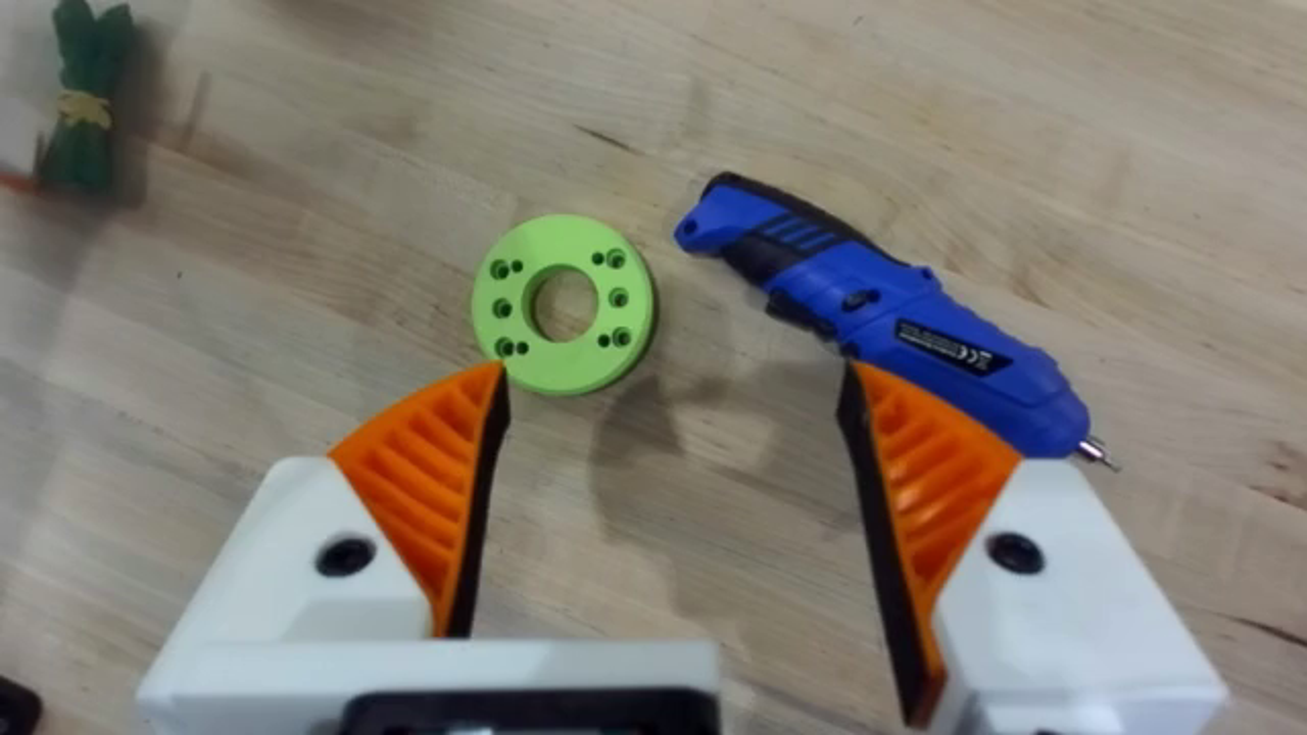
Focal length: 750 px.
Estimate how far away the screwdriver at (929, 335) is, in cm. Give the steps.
True size ≈ 19.9 cm
Opposite edges: (695, 206), (1090, 424)
Apparent size = √((1090 − 695)² + (424 − 206)²) = 451 px
Distance = focal length × true size / apparent size = 750 × 19.9 / 451 = 33.1 cm
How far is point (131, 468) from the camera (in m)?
0.39
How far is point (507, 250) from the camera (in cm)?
36.1
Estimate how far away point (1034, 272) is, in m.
0.36
